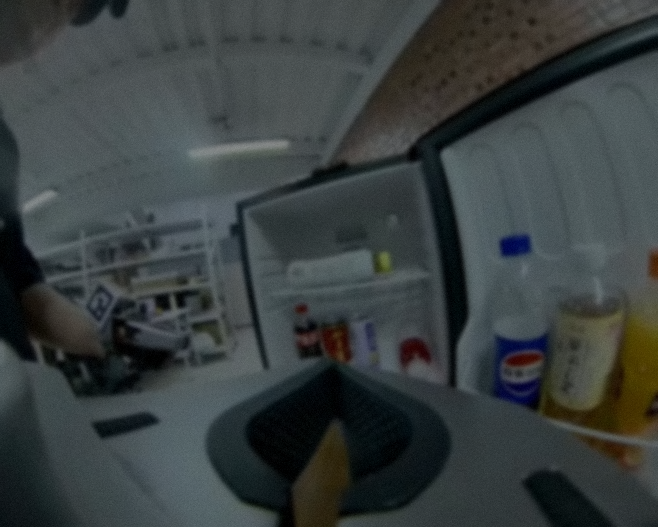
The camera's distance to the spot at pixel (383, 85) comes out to one hundred thirty-two centimetres.
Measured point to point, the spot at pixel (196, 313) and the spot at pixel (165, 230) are one hundred twenty-four centimetres apart.
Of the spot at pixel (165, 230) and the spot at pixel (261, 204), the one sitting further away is the spot at pixel (165, 230).
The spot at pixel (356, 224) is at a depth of fifty-six centimetres.
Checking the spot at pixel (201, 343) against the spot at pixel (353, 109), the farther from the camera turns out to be the spot at pixel (201, 343).
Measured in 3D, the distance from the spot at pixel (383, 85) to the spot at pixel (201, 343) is three hundred forty-one centimetres.
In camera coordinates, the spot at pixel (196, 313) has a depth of two hundred fifty-four centimetres.
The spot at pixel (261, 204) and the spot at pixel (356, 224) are twenty-six centimetres apart.
